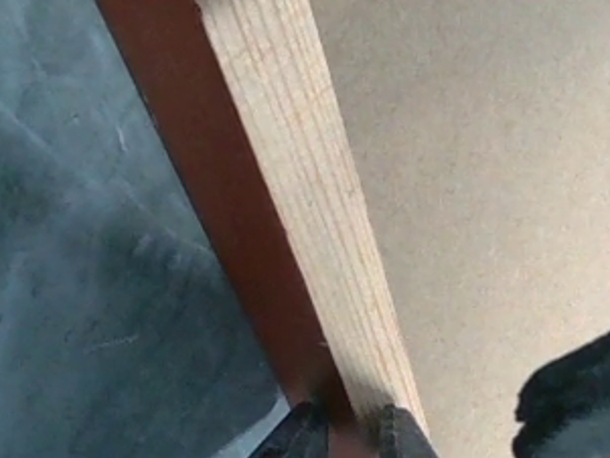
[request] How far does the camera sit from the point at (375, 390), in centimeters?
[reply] 13.7 centimeters.
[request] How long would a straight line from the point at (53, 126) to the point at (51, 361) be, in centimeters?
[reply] 3.0 centimeters.
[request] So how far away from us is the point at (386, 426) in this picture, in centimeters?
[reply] 12.8 centimeters.
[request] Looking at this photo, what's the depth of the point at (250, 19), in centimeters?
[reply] 9.4 centimeters.
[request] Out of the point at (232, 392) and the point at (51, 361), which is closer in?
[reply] The point at (51, 361).
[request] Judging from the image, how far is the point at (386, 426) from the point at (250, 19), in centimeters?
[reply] 6.4 centimeters.
